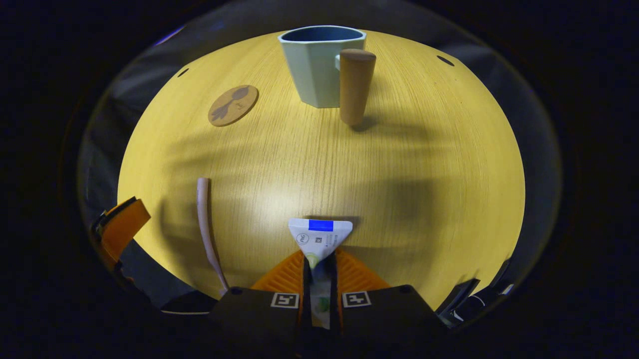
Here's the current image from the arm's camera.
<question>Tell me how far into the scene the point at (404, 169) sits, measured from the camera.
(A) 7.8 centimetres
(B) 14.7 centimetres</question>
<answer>(B)</answer>
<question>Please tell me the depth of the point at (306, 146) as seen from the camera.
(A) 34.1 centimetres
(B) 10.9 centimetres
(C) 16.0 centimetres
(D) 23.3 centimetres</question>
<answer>(C)</answer>
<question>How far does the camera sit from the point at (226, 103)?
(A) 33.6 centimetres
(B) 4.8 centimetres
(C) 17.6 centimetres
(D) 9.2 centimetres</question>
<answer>(C)</answer>
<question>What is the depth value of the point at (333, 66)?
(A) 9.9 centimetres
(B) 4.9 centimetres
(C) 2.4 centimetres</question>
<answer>(A)</answer>
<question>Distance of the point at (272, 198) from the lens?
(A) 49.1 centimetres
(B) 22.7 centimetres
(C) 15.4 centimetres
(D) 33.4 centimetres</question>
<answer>(C)</answer>
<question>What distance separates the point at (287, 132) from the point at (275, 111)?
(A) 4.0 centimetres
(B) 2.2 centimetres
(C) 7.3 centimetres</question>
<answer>(A)</answer>
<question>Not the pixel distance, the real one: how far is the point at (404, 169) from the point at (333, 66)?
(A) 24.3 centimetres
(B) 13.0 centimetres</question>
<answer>(B)</answer>
